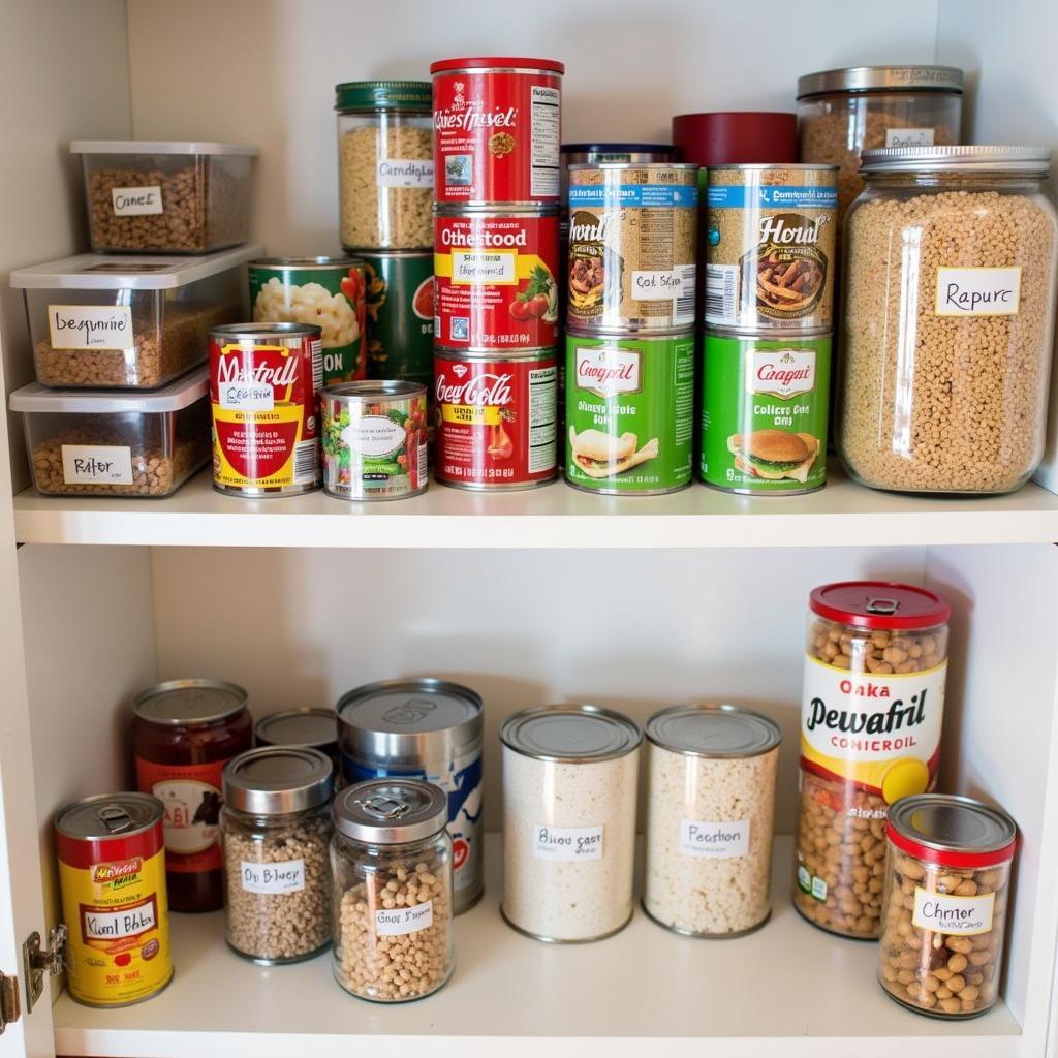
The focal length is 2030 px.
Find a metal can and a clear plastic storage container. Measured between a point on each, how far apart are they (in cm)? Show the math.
Metal can: at (424, 752), depth ≈ 132.9 cm
Clear plastic storage container: at (129, 315), depth ≈ 120.3 cm
Difference across the image ≈ 32.0 cm
Depth difference = 132.9 - 120.3 = 12.6 cm
Total distance = sqrt(difference across the image^2 + depth difference^2) = sqrt(32.0^2 + 12.6^2) = 34.4 cm
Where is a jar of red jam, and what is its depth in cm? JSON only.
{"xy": [189, 777], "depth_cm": 135.3}
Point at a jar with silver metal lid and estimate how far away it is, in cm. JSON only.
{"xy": [569, 820], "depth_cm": 130.6}
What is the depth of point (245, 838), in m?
1.28
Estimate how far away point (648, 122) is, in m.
1.35
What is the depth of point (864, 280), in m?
1.19
